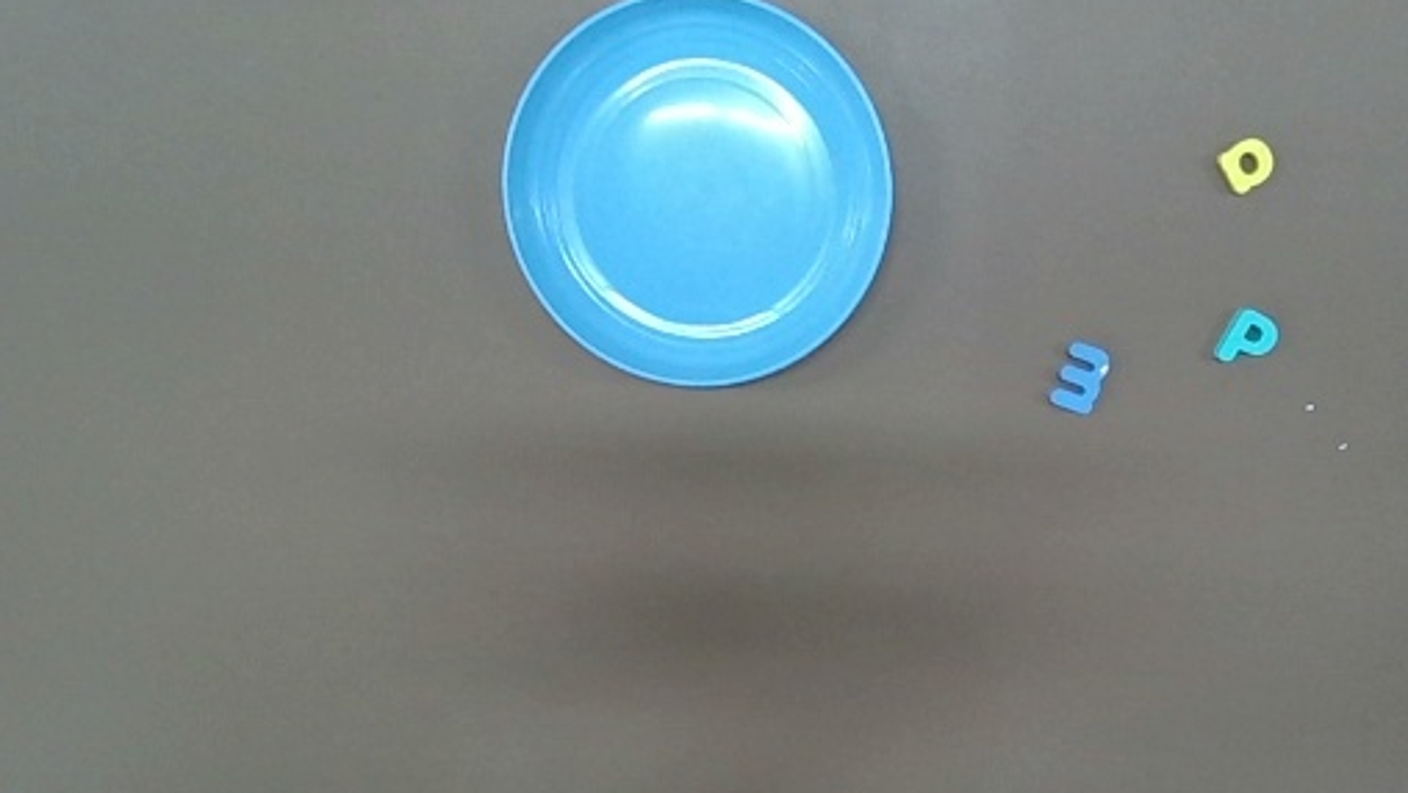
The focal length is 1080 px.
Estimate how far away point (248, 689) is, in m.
0.632
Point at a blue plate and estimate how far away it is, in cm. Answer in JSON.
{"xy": [697, 164], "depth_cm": 56.2}
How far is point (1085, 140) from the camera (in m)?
0.564
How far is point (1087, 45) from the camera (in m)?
0.553
